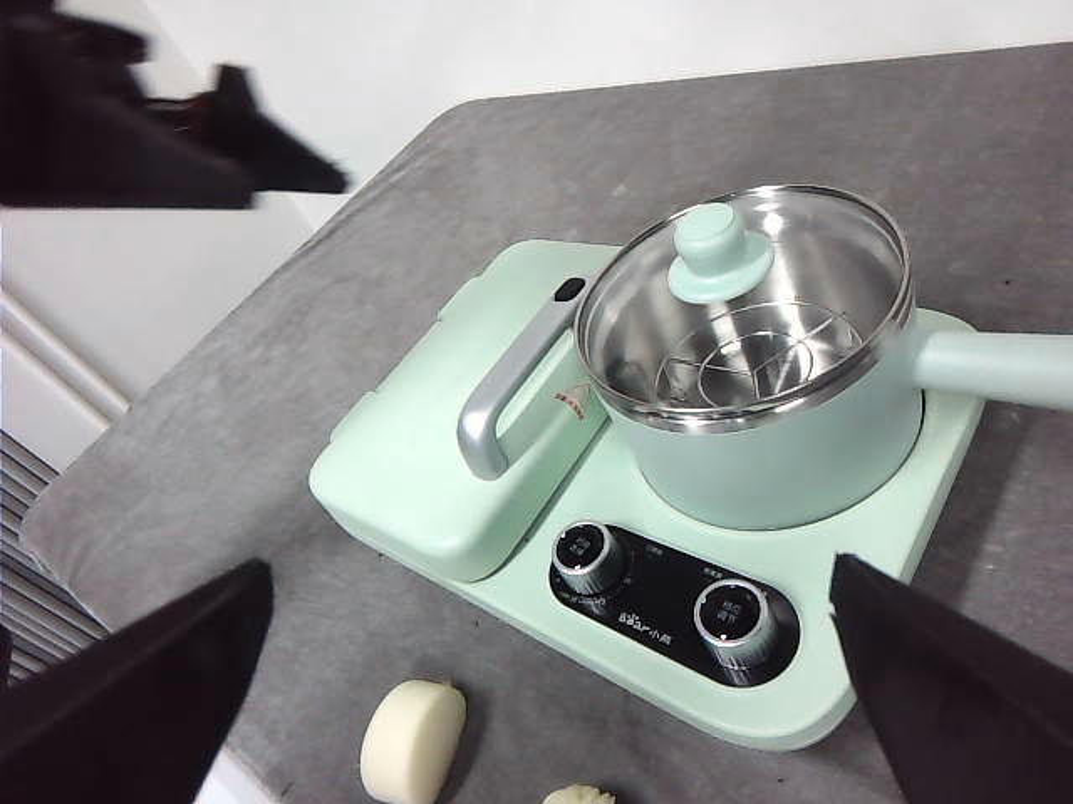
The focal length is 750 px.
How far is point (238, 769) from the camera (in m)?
0.47
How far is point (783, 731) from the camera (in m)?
0.31
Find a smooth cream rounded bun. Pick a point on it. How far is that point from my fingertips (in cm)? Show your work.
Where the fingertips would meet: at (555, 581), depth ≈ 12.3 cm
Smooth cream rounded bun: at (414, 727), depth ≈ 39.5 cm
Forward = object depth - fingertip depth = 39.5 - 12.3 = 27.2 cm
Right of the fingertips ≈ -7.1 cm
Down from the fingertips ≈ 14.1 cm
Distance = √(forward² + right² + down²) = √(27.2² + (-7.1)² + 14.1²) = 31.4 cm
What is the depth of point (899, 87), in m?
0.67
